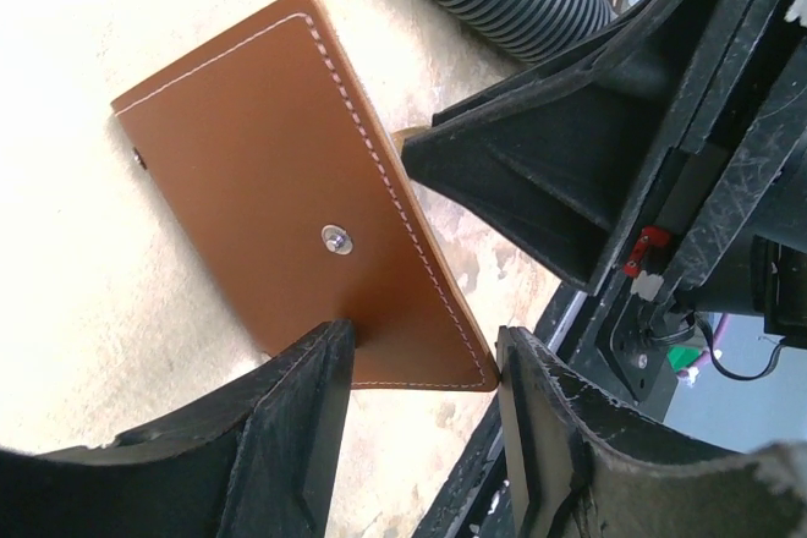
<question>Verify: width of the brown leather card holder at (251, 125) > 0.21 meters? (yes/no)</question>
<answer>No.</answer>
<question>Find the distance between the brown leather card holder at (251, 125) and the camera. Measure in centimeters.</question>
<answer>12.5 centimeters.</answer>
